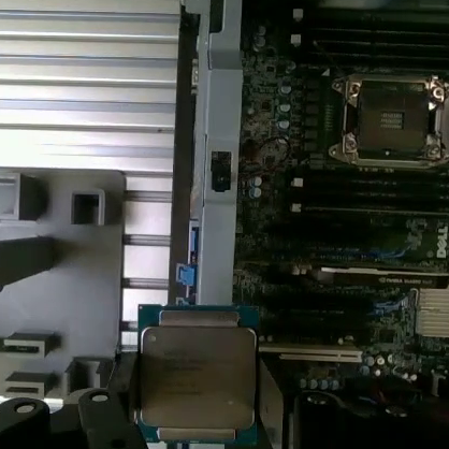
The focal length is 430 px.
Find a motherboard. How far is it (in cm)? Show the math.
Position in the image: (344, 174)
Edge pixels: (371, 12), (371, 378)
Apparent span = 378 - 12 = 366 px
Physical span ≈ 30.9 cm
Distance from the camera = focal length · physical span / apparent span = 430 · 30.9 / 366 = 36.3 cm
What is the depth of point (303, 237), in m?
0.359
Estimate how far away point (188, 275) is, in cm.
24.2
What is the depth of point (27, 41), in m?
0.379
